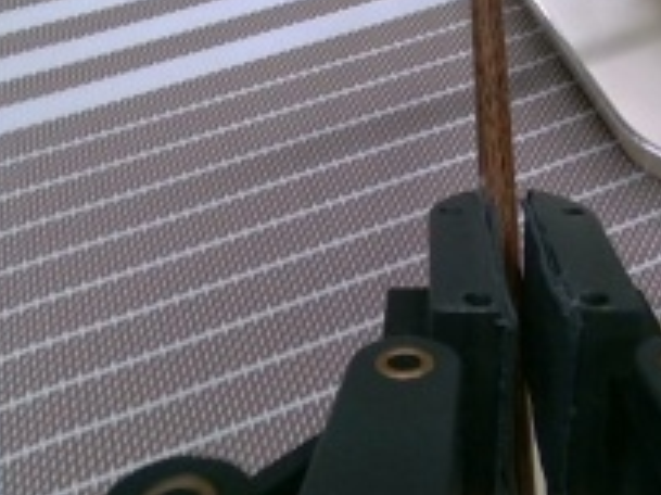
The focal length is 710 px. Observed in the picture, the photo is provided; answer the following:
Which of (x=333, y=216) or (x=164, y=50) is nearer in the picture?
(x=333, y=216)

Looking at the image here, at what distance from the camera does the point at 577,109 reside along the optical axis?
0.658 feet

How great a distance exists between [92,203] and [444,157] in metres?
0.10

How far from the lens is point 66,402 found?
179 millimetres

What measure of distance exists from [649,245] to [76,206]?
15.7 cm

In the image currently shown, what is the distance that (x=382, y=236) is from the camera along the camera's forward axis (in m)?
0.19

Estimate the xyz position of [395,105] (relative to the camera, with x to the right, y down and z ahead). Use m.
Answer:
(0.020, -0.043, 0.211)

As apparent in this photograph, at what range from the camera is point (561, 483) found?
0.08m

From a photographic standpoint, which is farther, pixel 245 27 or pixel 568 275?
pixel 245 27

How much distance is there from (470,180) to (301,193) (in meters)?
0.05

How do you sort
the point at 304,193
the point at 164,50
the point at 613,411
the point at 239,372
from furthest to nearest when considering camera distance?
the point at 164,50 > the point at 304,193 > the point at 239,372 > the point at 613,411

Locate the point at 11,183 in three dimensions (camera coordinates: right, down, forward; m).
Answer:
(-0.090, -0.019, 0.217)

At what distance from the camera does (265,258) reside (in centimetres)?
19.1

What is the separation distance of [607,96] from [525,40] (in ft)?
0.14

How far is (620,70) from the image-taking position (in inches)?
8.05

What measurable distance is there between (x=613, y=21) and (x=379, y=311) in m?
0.12

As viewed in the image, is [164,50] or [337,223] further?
[164,50]

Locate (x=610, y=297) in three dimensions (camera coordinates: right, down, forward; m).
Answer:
(0.030, 0.005, 0.072)

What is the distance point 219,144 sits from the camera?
0.21 meters

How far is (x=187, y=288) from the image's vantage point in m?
0.19

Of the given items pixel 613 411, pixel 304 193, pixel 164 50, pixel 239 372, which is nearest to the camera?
pixel 613 411

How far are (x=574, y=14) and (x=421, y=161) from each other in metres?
0.08

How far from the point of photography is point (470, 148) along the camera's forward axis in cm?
19.9
